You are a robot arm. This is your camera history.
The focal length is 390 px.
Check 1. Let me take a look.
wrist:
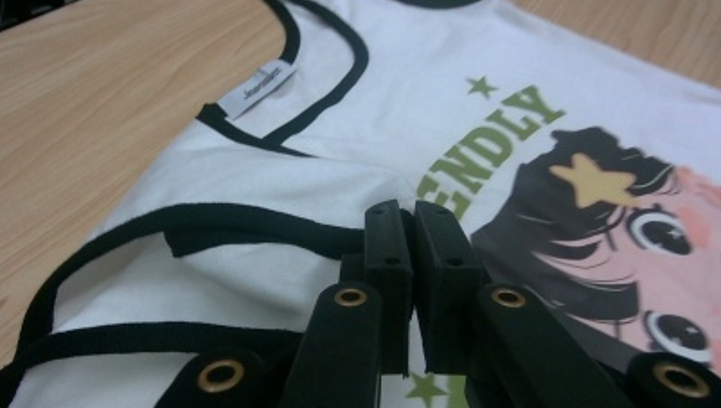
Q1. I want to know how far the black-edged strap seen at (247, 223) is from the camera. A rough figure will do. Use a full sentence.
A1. The black-edged strap seen at (247, 223) has a depth from the camera of 14 centimetres.

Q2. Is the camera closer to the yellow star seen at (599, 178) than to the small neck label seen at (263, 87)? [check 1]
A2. Yes

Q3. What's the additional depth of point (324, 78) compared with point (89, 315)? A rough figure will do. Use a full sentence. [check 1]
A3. The distance from the camera to point (324, 78) minus the distance to point (89, 315) comes out to 9 centimetres.

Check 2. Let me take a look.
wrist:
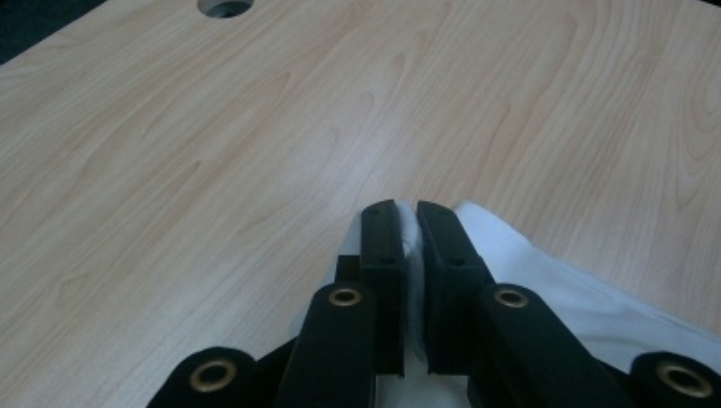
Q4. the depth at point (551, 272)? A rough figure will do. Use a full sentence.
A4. The picture puts point (551, 272) at a depth of 22 centimetres.

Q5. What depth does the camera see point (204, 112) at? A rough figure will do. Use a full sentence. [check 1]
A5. The distance from the camera to point (204, 112) is 21 centimetres.

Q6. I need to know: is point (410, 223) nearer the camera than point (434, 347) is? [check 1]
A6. No

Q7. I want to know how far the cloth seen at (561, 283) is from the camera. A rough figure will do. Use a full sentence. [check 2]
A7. Along the camera's viewing axis, the cloth seen at (561, 283) is 21 centimetres out.

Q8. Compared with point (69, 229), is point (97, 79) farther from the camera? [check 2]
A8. Yes

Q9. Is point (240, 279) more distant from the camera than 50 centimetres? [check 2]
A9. No

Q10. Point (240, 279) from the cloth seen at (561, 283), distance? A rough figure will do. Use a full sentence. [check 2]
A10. Point (240, 279) and the cloth seen at (561, 283) sit about 18 centimetres from each other.

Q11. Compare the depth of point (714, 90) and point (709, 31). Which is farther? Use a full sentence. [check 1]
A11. Of point (714, 90) and point (709, 31), the one with the larger depth is point (709, 31).

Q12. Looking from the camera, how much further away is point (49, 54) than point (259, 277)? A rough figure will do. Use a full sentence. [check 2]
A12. Behind point (259, 277), at a greater camera distance, sits point (49, 54), by 9 centimetres.

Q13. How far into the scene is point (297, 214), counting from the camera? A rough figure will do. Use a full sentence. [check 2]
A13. Point (297, 214) lies at roughly 24 centimetres from the camera.

